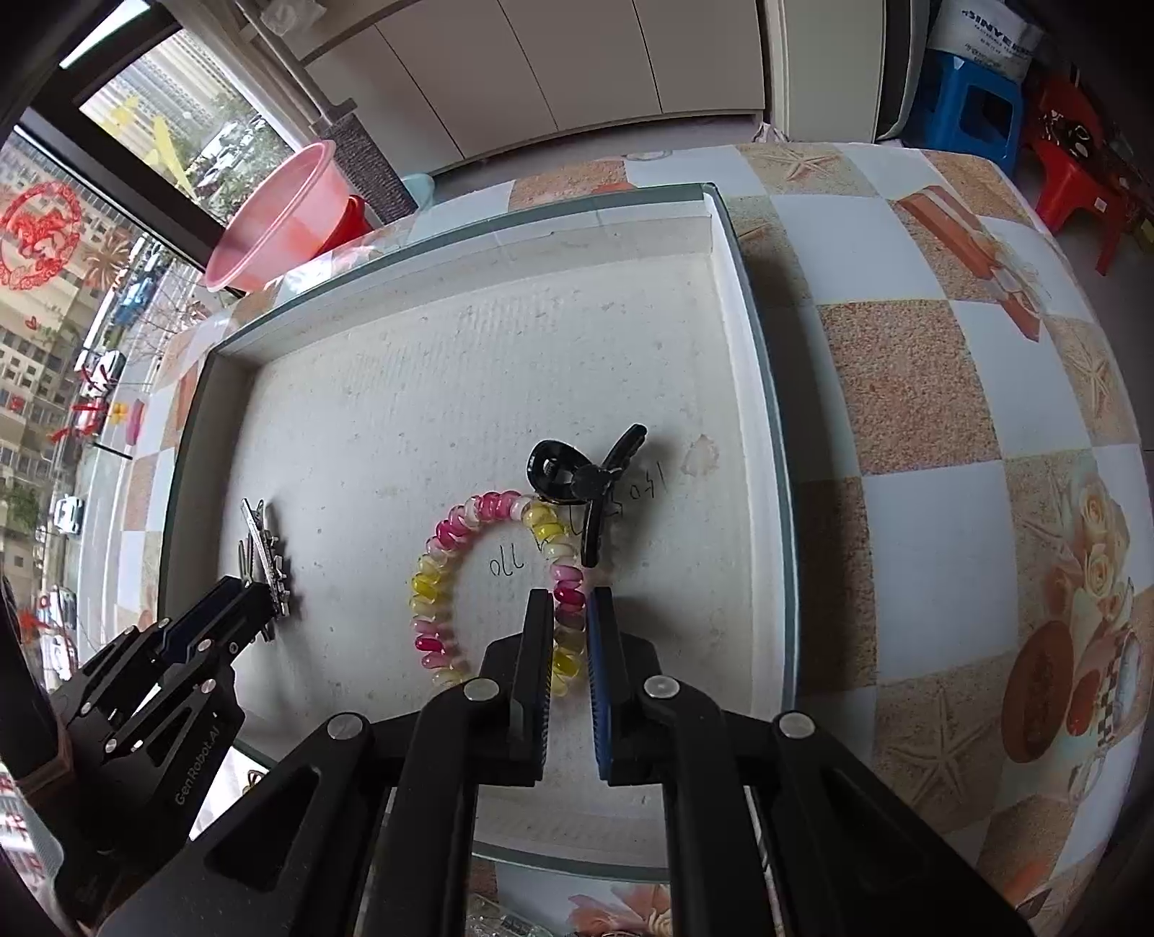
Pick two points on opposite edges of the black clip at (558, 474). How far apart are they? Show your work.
Physical size ~ 2.6 cm
Endpoints: (528, 463), (610, 495)
Apparent size = sqrt((610 - 528)**2 + (495 - 463)**2) = 88 px
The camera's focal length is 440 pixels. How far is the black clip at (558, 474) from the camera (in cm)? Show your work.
Depth = focal length * physical size / apparent size = 440 * 2.6 / 88 = 13.0 cm
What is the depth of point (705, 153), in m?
0.175
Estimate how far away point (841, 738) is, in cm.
10.1
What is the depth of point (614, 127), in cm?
96.5
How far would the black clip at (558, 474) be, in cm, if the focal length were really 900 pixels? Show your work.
Depth = focal length * physical size / apparent size = 900 * 2.6 / 88 = 26.6 cm
